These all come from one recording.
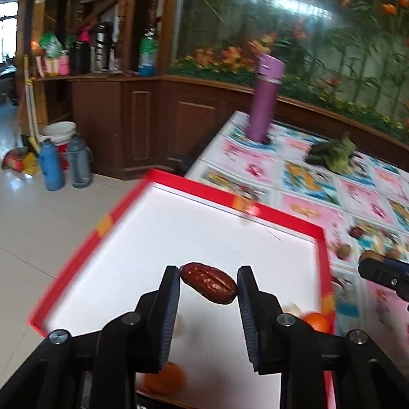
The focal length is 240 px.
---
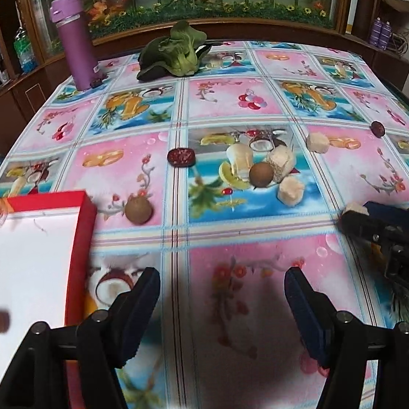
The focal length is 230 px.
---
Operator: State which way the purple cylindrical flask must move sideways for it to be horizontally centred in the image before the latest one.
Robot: left
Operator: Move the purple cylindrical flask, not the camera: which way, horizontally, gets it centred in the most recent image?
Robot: right
